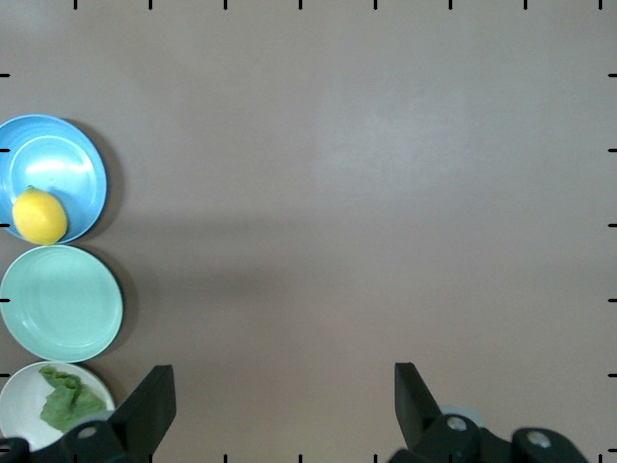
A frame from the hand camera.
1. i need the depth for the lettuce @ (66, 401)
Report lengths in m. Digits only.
0.615
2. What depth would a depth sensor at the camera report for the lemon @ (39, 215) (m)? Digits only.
0.538
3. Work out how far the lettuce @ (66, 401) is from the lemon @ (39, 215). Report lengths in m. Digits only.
0.315
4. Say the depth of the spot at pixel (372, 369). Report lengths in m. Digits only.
0.619
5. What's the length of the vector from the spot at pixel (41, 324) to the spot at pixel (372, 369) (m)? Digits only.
0.550
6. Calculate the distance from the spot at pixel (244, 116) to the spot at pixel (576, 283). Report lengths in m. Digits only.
0.584
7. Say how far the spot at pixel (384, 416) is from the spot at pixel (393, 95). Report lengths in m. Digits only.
0.523
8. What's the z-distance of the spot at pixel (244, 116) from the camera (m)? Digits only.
0.567
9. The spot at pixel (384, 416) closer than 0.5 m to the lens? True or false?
False
